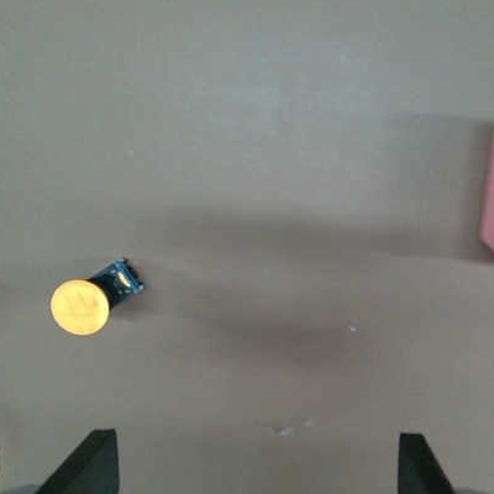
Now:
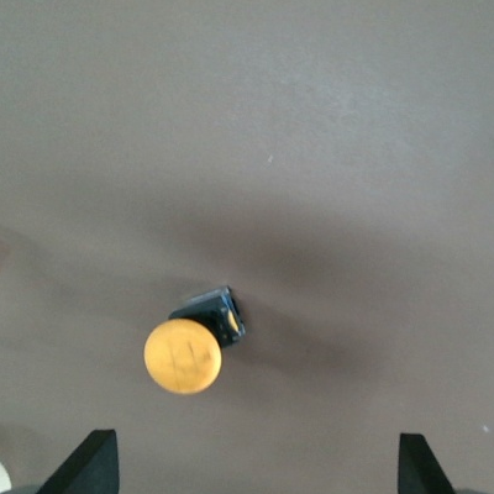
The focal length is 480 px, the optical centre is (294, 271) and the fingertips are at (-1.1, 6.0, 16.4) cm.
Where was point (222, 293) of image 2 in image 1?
[116, 261]
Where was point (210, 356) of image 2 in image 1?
[97, 302]
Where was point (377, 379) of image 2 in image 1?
[258, 308]
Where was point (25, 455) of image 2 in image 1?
[3, 426]
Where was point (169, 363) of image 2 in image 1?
[70, 313]
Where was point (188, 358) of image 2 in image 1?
[82, 307]
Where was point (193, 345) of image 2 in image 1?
[83, 296]
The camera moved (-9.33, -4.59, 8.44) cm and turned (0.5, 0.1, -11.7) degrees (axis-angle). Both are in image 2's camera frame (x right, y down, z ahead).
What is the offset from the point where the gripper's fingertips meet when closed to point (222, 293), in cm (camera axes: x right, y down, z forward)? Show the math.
Same point in image 1: (116, 261)
Lens distortion: small
Without the rotation = (116, 261) rotated by (-0.5, -0.1, 11.7) degrees = (120, 229)
Parallax in x = 120 - 222 = -102 px
Pixels from centre = 120 - 294 = -174 px
Depth = (focal length × move right - pixels from centre × move ahead) / parallax = (480 × (-9.33) - (-174) × 8.44) / (-102) = (-4478.4 - (-1468.56)) / (-102) = -3009.84 / (-102) = 29.5 cm
Right of the camera = (x - centre x) × depth / focal length = (222 - 294) × 29.5 / 480 = -4.4 cm
Down from the camera = (y - centre y) × depth / focal length = (293 - 271) × 29.5 / 480 = 1.4 cm
Offset = (right, down, depth) - fingertips = (-4.4, 1.4, 29.5) - (-1.1, 6.0, 16.4) = (-3.3, -4.6, 13.1) cm
Would the fingertips close on that exact spot? no
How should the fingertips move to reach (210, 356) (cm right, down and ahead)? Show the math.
Same point in image 1: (97, 302)
Lens distortion: small
Without the rotation = (97, 302) rotated by (-0.5, -0.1, 11.7) degrees = (93, 265)
Parallax in x = 93 - 210 = -117 px
Pixels from centre = 93 - 294 = -201 px
Depth = (focal length × move right - pixels from centre × move ahead) / parallax = (480 × (-9.33) - (-201) × 8.44) / (-117) = (-4478.4 - (-1696.44)) / (-117) = -2781.96 / (-117) = 23.8 cm
Right of the camera = (x - centre x) × depth / focal length = (210 - 294) × 23.8 / 480 = -4.2 cm
Down from the camera = (y - centre y) × depth / focal length = (356 - 271) × 23.8 / 480 = 4.2 cm
Offset = (right, down, depth) - fingertips = (-4.2, 4.2, 23.8) - (-1.1, 6.0, 16.4) = (-3.1, -1.8, 7.4) cm
Would the fingertips close on that exact spot? no
